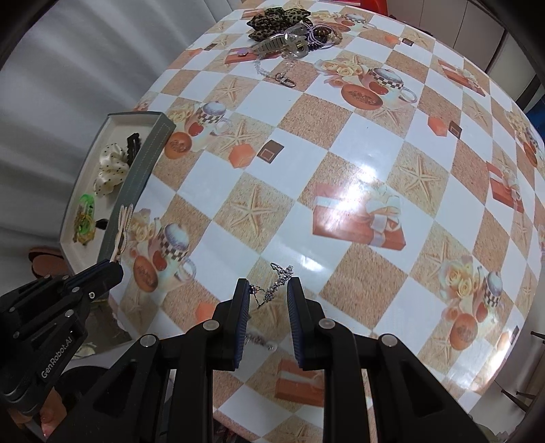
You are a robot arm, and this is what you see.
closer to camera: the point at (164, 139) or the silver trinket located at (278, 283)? The silver trinket located at (278, 283).
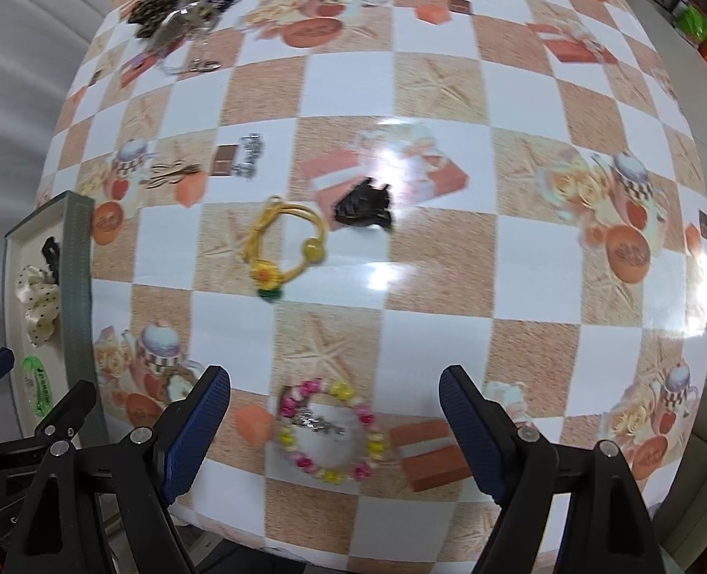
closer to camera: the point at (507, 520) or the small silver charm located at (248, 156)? The point at (507, 520).
